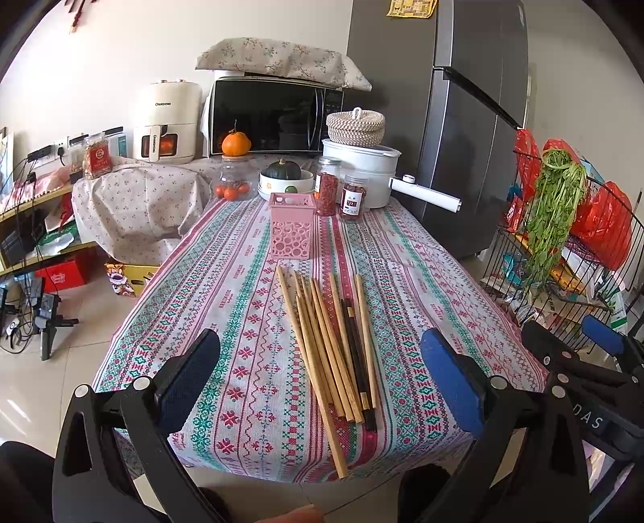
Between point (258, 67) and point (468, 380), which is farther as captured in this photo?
point (258, 67)

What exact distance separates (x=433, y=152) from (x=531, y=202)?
0.410 metres

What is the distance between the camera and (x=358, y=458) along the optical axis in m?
0.173

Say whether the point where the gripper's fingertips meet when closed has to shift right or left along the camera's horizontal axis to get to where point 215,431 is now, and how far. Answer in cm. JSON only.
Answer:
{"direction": "left", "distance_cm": 9.4}

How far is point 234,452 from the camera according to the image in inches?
6.15

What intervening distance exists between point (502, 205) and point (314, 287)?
1.336m

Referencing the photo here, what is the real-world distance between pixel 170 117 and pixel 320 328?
0.772 metres

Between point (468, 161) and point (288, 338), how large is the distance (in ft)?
2.968

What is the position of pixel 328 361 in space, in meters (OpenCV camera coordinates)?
(0.007, 0.105, 0.250)

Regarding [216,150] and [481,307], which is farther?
[216,150]

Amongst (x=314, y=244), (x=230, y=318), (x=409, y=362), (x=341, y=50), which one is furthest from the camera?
(x=341, y=50)

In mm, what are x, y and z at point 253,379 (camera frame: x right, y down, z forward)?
(-69, 118, 225)

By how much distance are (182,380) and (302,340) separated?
21.0cm

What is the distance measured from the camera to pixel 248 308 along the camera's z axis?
0.318m

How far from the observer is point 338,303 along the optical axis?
0.338 metres

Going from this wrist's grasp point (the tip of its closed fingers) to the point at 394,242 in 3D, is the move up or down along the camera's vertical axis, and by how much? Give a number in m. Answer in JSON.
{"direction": "up", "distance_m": 0.080}

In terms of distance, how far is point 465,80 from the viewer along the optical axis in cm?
56.1

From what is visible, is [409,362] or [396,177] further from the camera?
[396,177]

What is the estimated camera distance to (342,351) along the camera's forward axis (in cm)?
26.8

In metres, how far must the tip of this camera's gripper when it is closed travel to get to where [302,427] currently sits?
0.125

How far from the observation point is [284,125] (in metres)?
0.726

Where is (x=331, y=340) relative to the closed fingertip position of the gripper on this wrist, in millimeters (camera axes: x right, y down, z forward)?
(11, 54, 146)

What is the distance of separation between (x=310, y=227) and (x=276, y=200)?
92mm

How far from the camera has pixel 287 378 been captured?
23.1cm

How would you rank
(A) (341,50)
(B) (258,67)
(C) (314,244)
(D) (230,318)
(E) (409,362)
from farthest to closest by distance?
(A) (341,50) > (B) (258,67) > (C) (314,244) > (D) (230,318) > (E) (409,362)

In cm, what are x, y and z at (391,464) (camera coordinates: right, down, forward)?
(7.7, 22.0, 19.7)

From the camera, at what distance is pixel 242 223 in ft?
1.775
